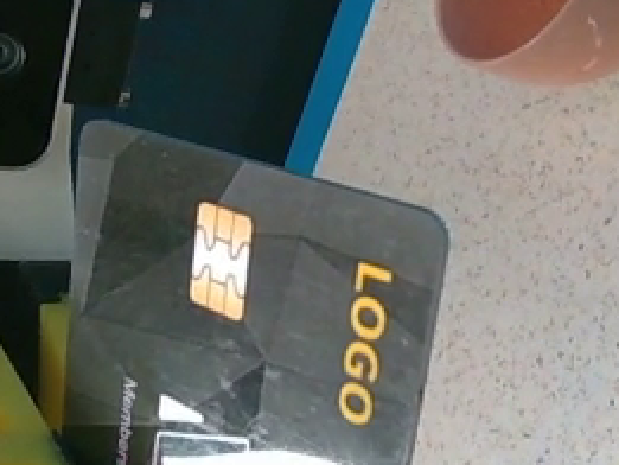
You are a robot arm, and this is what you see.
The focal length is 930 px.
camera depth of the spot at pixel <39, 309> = 15.6 centimeters.
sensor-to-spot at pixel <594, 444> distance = 41.3 centimeters.
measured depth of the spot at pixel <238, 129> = 77.0 centimeters.
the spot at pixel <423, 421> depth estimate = 52.4 centimeters.
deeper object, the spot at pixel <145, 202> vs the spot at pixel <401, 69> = The spot at pixel <401, 69>.
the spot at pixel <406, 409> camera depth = 8.2 centimeters.
